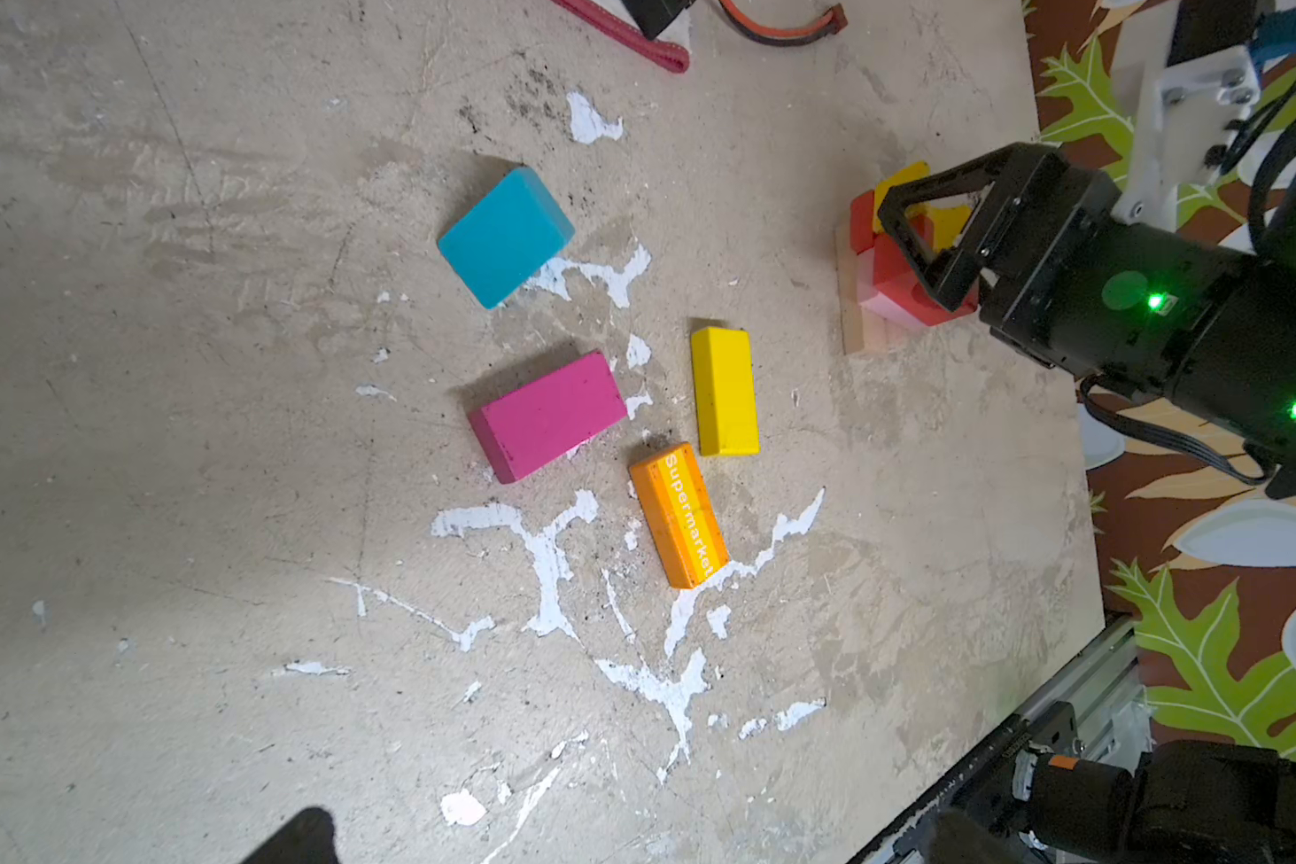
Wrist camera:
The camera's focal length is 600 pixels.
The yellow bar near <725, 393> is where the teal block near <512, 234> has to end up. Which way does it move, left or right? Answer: right
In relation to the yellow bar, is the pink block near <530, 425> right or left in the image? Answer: left
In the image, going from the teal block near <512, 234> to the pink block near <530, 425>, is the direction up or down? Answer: down
